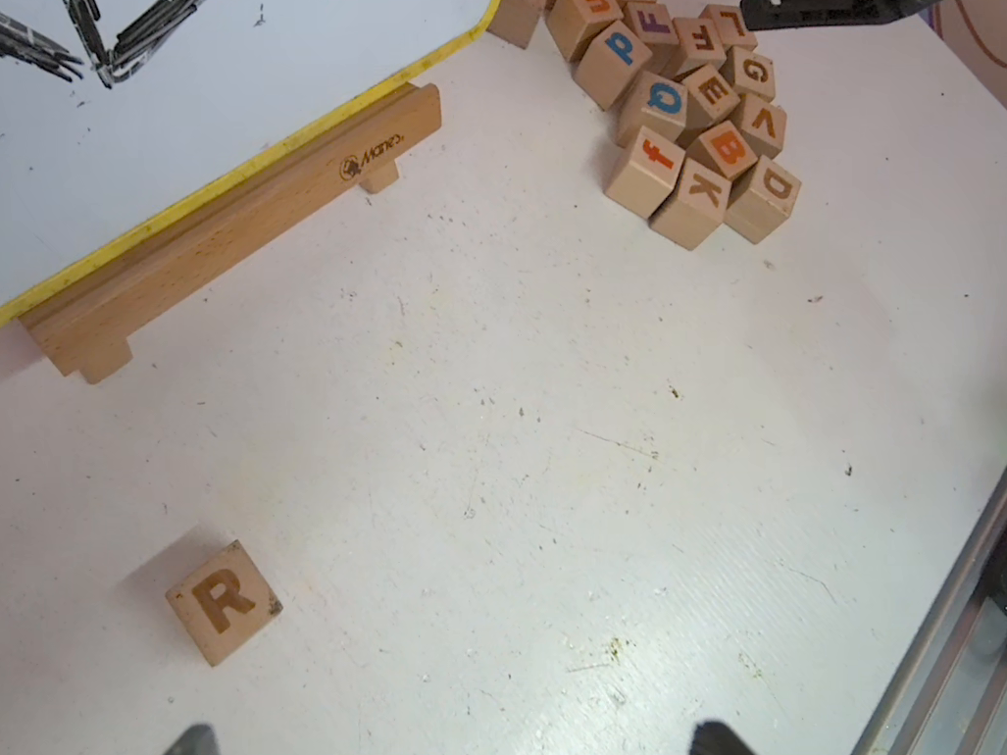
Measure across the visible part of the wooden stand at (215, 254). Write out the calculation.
Physical span ≈ 19.0 cm
Opposite edges: (47, 356), (441, 119)
Span in the image = √((441 − 47)² + (356 − 119)²) = 460 px
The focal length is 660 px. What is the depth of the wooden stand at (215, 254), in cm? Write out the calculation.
Depth = focal length × physical span / span in the image = 660 × 19.0 / 460 = 27.3 cm
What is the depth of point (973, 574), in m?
0.372
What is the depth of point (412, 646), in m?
0.278
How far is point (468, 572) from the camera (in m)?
0.294
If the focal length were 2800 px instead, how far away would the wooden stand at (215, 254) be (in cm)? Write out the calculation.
Depth = focal length × physical span / span in the image = 2800 × 19.0 / 460 = 115.7 cm
